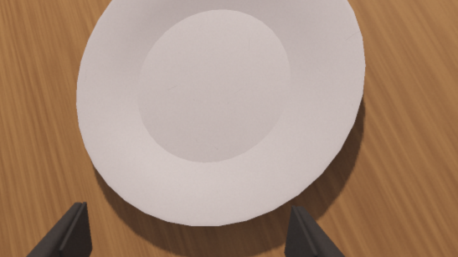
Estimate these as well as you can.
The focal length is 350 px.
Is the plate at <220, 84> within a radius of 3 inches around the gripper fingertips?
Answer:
No.
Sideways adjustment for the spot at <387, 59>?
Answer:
Measured left/right from the fingertips, the spot at <387, 59> sits 5.4 inches right.
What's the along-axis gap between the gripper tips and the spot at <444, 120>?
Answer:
The spot at <444, 120> lies ahead of the gripper tips, along the gripper axis, by 5.1 inches.
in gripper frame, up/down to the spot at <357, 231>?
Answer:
According to the wrist camera, the spot at <357, 231> sits relative to the claw's center line at 3.2 inches down.
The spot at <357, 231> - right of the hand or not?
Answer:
Yes.
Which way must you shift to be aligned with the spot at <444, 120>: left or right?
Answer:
Relative to the end effector, the spot at <444, 120> falls on the right.
